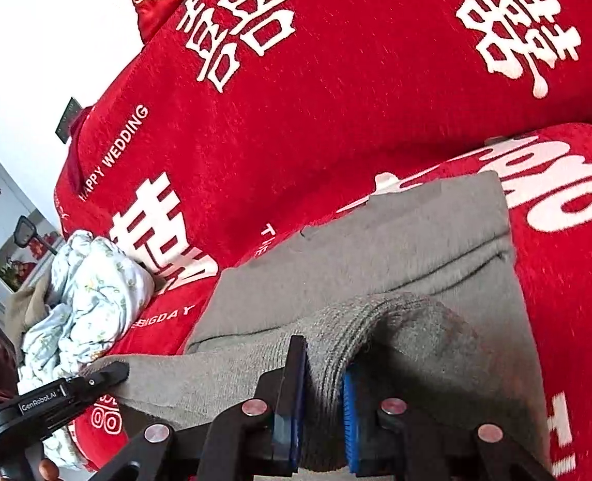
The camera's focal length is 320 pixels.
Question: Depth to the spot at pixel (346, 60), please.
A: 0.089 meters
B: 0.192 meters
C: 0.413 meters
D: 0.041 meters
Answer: C

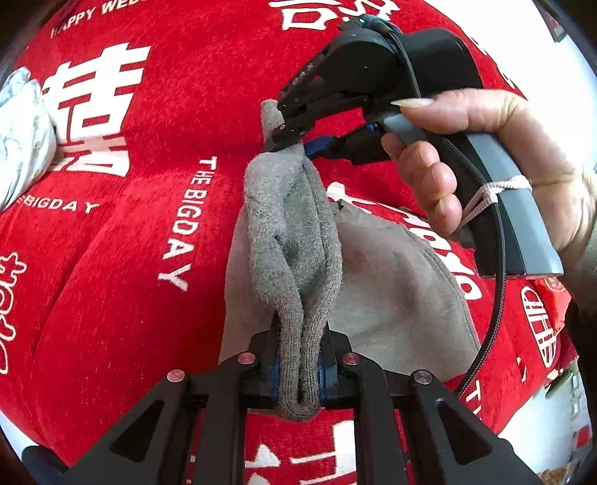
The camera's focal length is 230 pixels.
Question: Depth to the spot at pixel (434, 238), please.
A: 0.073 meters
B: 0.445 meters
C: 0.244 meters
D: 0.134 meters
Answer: B

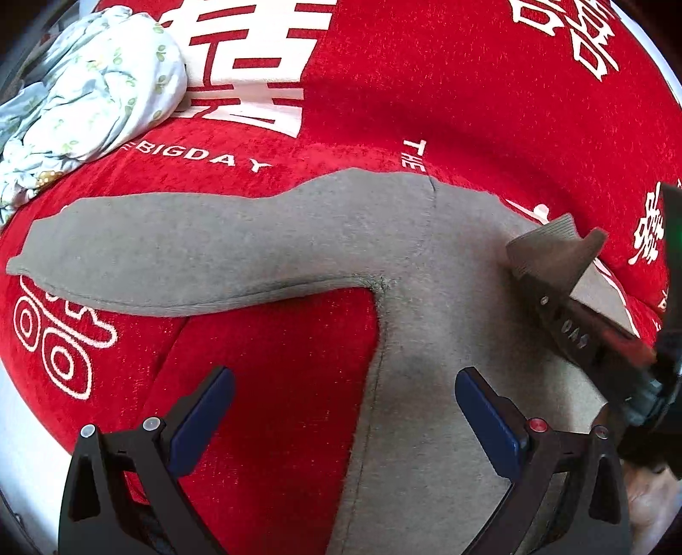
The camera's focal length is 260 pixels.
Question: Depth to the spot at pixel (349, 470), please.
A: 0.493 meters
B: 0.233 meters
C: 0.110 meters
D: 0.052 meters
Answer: C

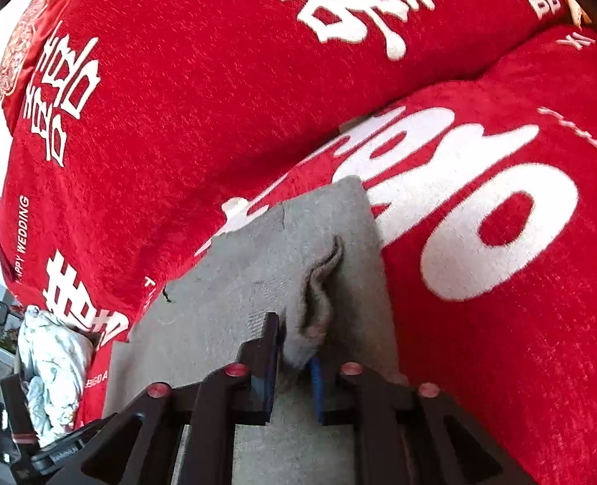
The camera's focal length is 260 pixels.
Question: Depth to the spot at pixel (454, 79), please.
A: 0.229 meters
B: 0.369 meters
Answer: A

